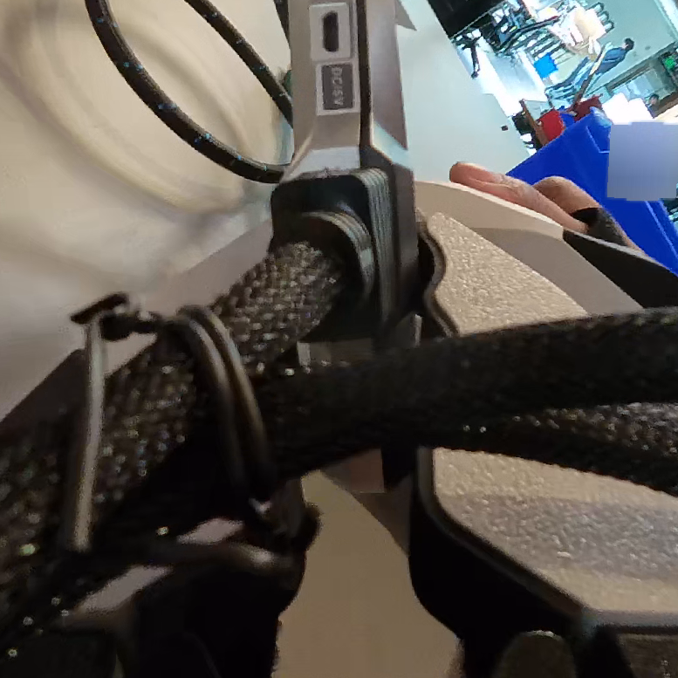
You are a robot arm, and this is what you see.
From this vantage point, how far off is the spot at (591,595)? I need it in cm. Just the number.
6.6
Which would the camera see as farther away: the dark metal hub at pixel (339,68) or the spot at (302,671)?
spot at (302,671)
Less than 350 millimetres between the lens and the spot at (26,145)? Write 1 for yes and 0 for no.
1
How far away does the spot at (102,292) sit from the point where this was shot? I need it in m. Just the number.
0.179
